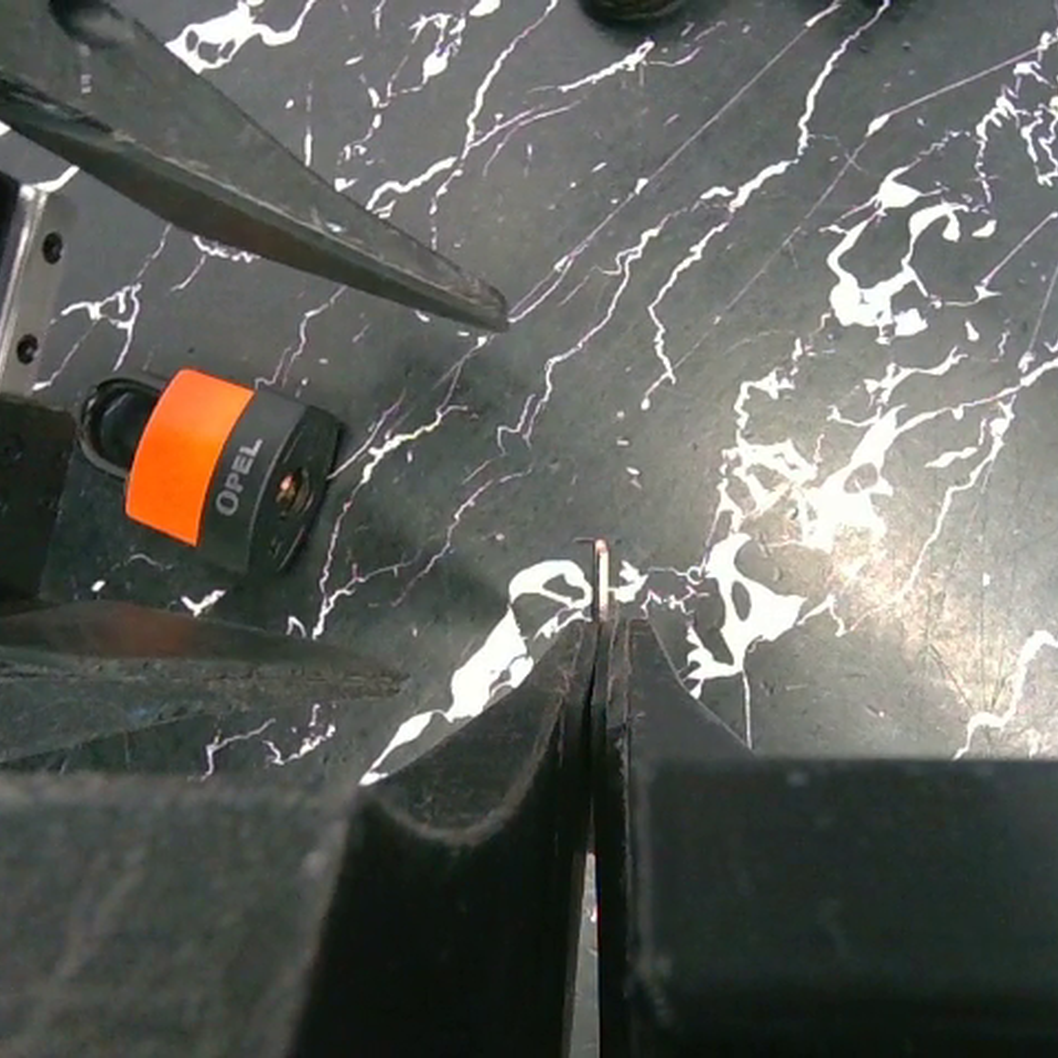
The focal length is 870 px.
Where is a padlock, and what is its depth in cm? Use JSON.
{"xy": [221, 461], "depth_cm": 21.2}
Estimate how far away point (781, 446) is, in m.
0.220
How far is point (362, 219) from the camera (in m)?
0.147
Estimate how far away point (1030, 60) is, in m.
0.219
